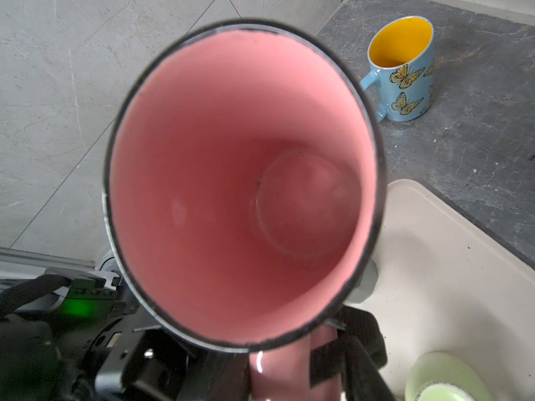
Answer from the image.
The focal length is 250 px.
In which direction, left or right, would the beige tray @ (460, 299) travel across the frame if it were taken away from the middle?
right

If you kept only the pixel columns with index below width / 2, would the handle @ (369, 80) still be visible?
no

